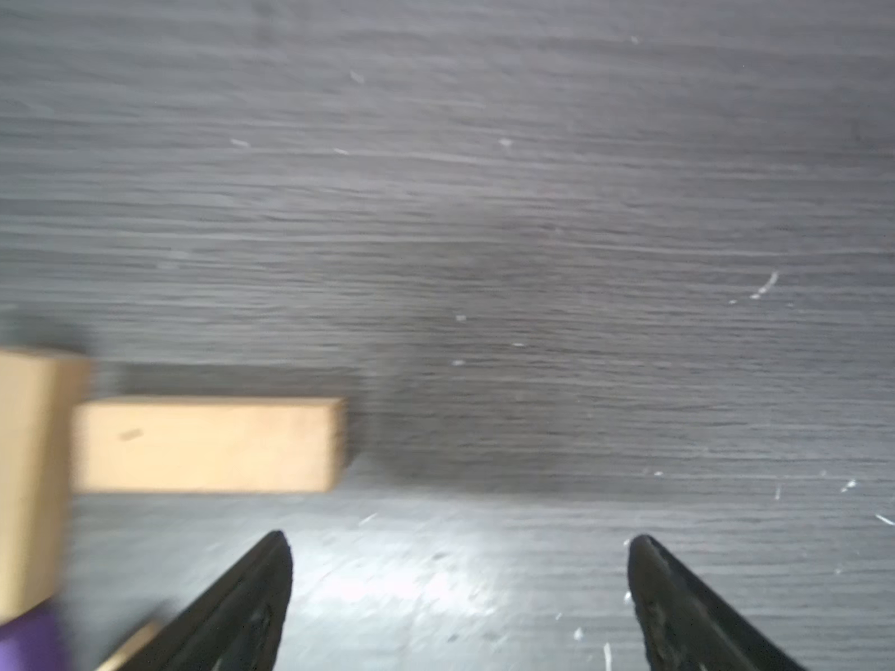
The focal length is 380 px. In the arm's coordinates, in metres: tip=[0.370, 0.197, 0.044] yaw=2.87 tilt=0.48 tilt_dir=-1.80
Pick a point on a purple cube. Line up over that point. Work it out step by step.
Purple cube: at (19, 646)
Spot straight below the gripper: (461, 497)
Offset right in the picture ≈ -0.137 m
Offset up in the picture ≈ -0.040 m
Picture right, in the arm's axes = (cos(yaw), sin(yaw)) = (cos(2.87), sin(2.87)) = (-0.963, 0.268)
Picture up, in the arm's axes = (-sin(yaw), cos(yaw)) = (-0.268, -0.963)
Move = offset right × picture right + offset up × picture up = -0.137 × (-0.963, 0.268) + (-0.040) × (-0.268, -0.963) = (0.143, 0.002) m
New position = tip + move = (0.370, 0.197) + (0.143, 0.002) = (0.513, 0.199) m
Distance to move = √(0.143² + 0.002²) = 0.143 m
Lined up already (within 0.02 m)? 0.143 ≥ 0.02, so no
